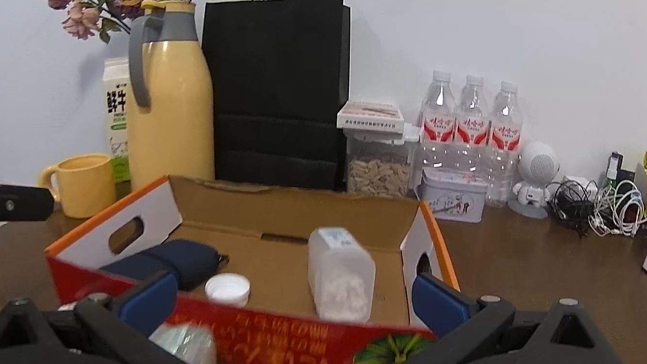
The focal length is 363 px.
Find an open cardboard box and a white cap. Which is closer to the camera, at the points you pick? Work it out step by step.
Open cardboard box: at (295, 204), depth ≈ 43.0 cm
White cap: at (228, 289), depth ≈ 31.7 cm
Depths: 31.7 < 43.0
Closer: white cap
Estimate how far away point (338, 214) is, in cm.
42.4
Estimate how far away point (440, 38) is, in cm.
56.8
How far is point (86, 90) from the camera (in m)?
0.802
